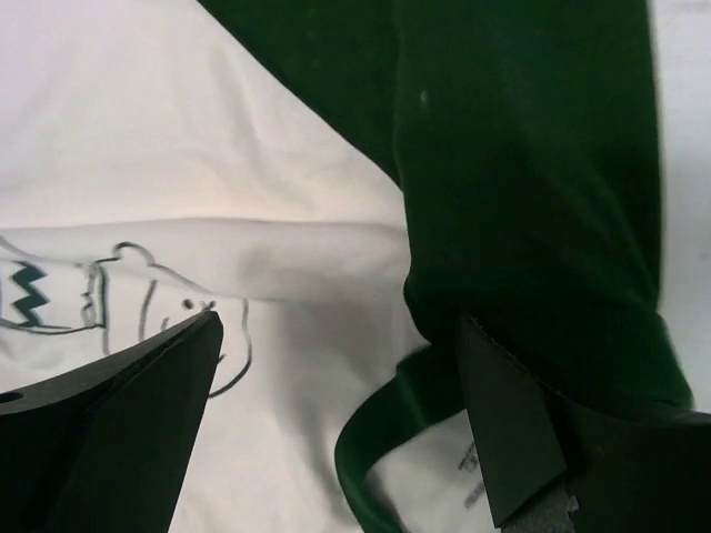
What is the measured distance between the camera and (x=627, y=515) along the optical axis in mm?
61

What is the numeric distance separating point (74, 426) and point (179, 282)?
139 mm

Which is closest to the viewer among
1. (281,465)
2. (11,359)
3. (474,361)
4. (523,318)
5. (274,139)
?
(474,361)

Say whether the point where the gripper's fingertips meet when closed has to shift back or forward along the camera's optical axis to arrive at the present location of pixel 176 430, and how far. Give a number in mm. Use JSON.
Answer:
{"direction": "back", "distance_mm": 37}

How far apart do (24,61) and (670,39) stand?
0.837ft

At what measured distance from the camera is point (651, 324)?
0.142 metres

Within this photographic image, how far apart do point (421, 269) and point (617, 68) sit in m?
0.086

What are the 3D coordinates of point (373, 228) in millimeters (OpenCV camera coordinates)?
(7, -17, 168)

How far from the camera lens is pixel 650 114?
0.433ft

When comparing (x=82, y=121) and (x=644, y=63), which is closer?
(x=644, y=63)

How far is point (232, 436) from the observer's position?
0.727 ft

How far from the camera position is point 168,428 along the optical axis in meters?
0.108

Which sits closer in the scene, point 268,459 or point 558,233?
point 558,233

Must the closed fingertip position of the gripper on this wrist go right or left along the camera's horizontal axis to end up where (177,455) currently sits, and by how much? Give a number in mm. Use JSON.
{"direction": "left", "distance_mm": 41}

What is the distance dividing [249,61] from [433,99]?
3.00 inches

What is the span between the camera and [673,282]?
0.144m

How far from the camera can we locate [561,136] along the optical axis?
0.438ft

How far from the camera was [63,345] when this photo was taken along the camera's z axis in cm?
24.1

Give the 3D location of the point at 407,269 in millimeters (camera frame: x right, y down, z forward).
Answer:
(20, -2, 169)

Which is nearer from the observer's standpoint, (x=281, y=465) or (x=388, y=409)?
(x=388, y=409)

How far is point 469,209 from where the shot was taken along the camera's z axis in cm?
14.3

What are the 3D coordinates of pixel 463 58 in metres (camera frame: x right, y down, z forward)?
(0.033, -0.066, 0.132)

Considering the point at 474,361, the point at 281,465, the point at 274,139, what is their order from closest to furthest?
1. the point at 474,361
2. the point at 274,139
3. the point at 281,465

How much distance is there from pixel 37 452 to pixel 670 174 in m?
0.174

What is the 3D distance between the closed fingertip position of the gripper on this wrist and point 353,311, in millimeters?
32

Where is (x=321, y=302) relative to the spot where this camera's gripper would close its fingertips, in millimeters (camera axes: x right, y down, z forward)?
(-8, -4, 35)

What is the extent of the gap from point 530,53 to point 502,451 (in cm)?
11.3
